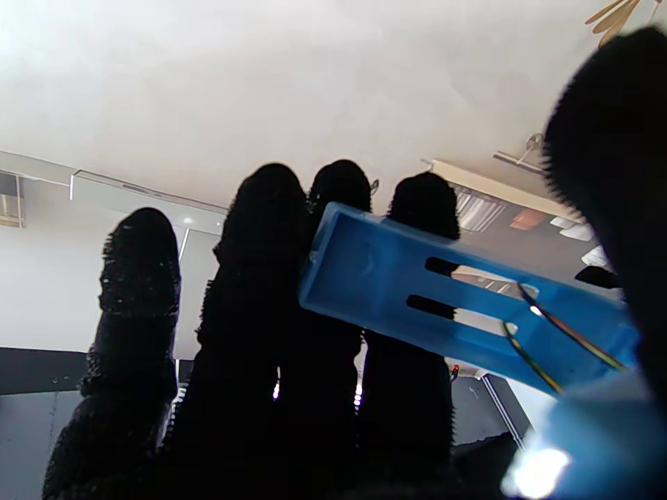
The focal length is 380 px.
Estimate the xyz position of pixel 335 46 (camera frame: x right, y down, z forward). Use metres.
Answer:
(0.002, -0.275, 0.513)

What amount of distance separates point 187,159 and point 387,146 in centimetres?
32.2

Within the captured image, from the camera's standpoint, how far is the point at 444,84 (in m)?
0.587

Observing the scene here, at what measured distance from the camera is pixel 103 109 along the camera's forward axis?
0.489 meters

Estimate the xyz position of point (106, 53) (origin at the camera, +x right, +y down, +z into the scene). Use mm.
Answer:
(-284, -247, 448)

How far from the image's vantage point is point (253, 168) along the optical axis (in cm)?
60.5

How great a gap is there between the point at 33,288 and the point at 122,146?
36.8 cm

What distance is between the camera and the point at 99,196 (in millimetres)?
561

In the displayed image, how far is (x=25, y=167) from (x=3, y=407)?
1.915m

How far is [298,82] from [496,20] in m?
0.285

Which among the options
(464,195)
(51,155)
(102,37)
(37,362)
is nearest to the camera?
(102,37)

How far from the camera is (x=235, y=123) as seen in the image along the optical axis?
0.551 metres

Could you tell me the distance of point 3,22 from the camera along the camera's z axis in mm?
399

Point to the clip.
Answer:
[458, 306]

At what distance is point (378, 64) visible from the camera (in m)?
0.543

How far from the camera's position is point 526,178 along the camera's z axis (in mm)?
750

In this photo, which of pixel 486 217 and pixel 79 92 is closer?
pixel 79 92

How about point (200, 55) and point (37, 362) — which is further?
point (37, 362)
